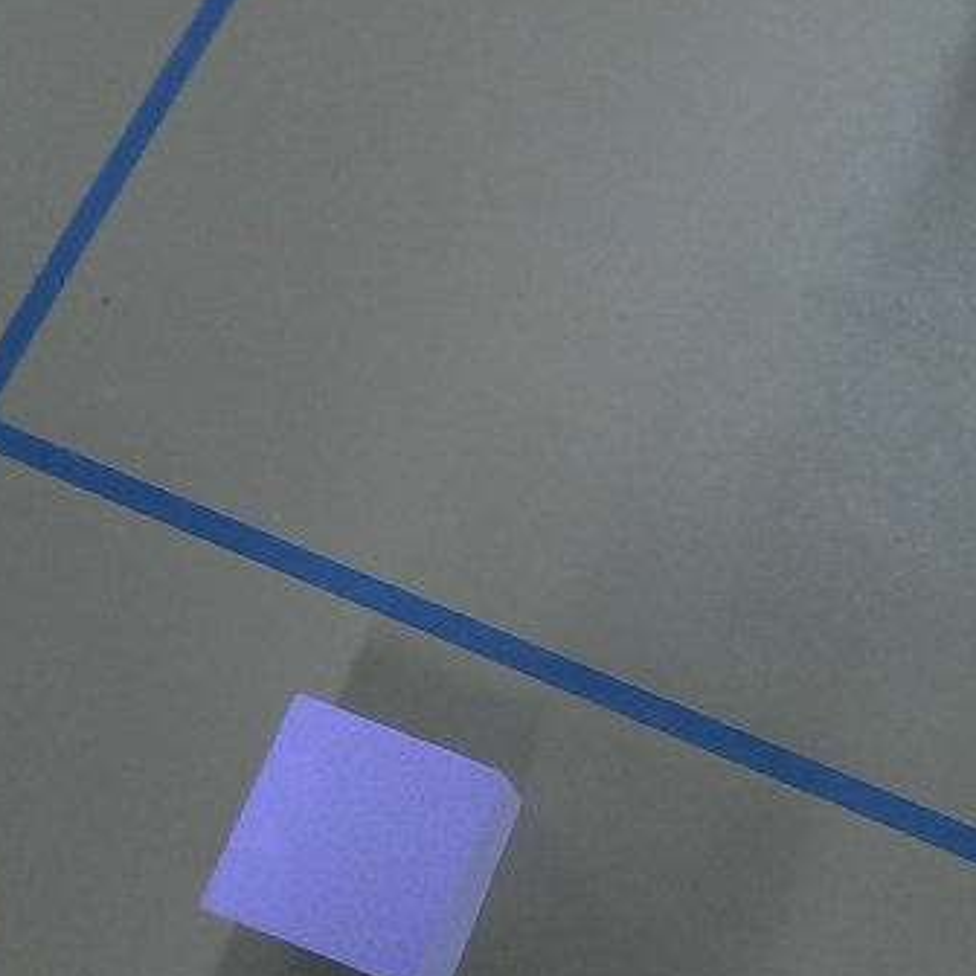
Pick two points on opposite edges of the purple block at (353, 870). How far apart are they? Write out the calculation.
True size ≈ 5.9 cm
Edges: (321, 952), (407, 736)
Size in pixels = √((407 − 321)² + (952 − 736)²) = 232 px
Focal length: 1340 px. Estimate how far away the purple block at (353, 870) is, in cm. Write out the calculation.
Depth = focal length × true size ÷ size in pixels = 1340 × 5.9 ÷ 232 = 34.1 cm
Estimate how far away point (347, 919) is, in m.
0.34
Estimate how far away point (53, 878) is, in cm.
40.5
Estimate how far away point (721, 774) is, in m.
0.42
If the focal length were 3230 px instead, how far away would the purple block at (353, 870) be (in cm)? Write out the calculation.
Depth = focal length × true size ÷ size in pixels = 3230 × 5.9 ÷ 232 = 82.1 cm
